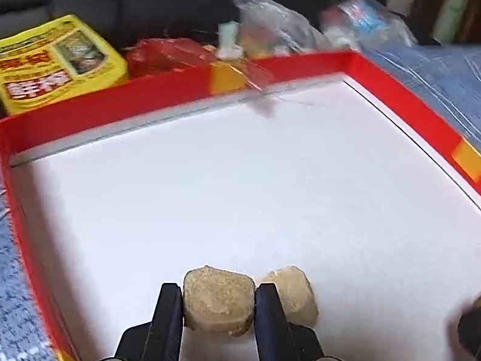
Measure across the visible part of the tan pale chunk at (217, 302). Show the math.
Physical size ≈ 2.0 cm
Opposite edges: (213, 331), (222, 270)
Size in the image = √((222 - 213)² + (331 - 270)²) = 62 px
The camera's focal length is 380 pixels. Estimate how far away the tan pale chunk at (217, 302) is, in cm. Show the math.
Depth = focal length · physical size / size in the image = 380 · 2.0 / 62 = 12.3 cm
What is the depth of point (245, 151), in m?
0.206
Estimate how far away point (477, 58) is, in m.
0.406
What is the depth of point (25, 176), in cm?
17.1
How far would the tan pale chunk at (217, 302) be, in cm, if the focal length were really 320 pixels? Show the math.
Depth = focal length · physical size / size in the image = 320 · 2.0 / 62 = 10.3 cm
